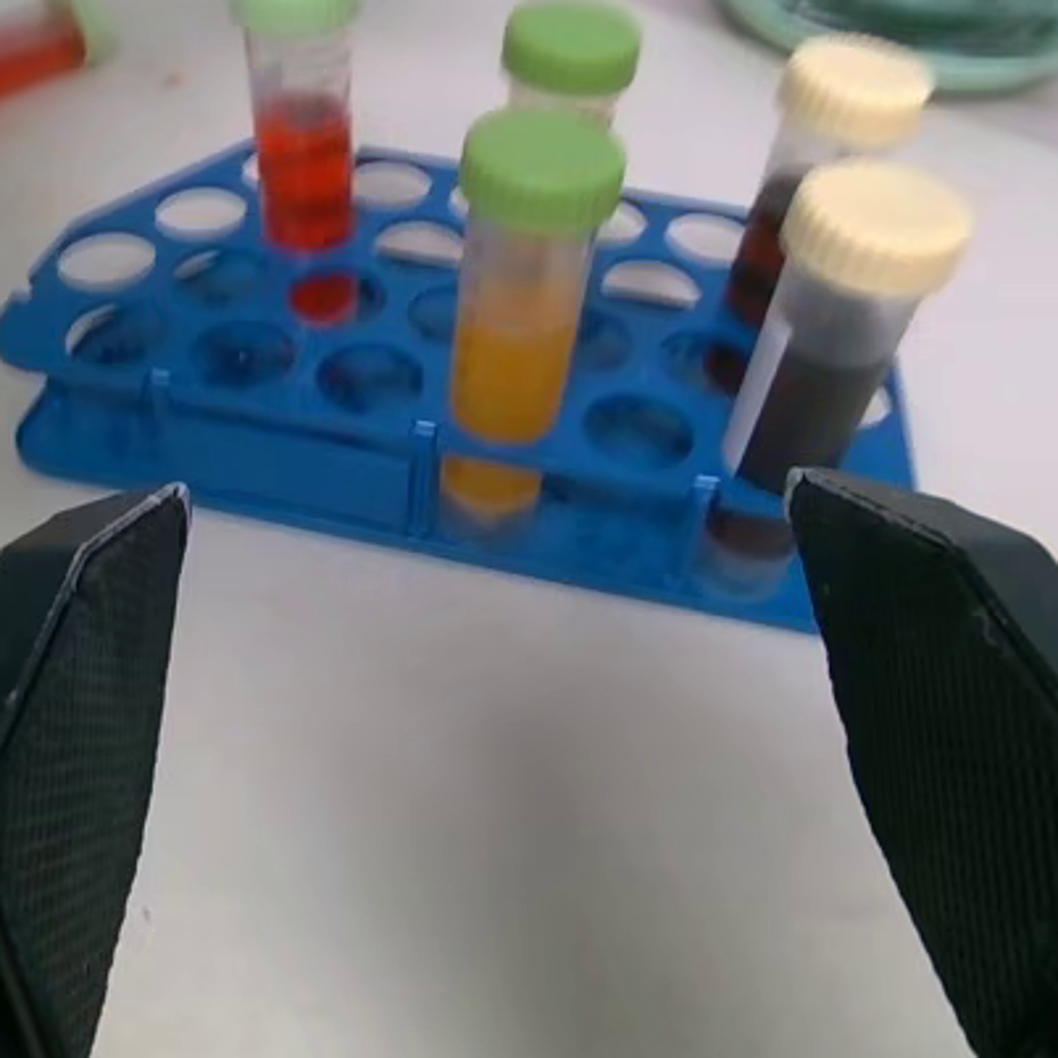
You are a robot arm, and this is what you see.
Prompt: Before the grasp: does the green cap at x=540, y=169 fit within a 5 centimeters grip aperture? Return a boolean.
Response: true

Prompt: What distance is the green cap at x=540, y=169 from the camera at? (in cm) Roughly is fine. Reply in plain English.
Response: Seen from the camera, the green cap at x=540, y=169 lies at a depth of 21 centimeters.

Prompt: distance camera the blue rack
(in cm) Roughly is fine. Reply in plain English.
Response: In camera coordinates, the blue rack has a depth of 27 centimeters.

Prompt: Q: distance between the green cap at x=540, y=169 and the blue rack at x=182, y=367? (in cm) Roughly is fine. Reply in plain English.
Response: Measured in 3D, the distance from the green cap at x=540, y=169 to the blue rack at x=182, y=367 is 11 centimeters.

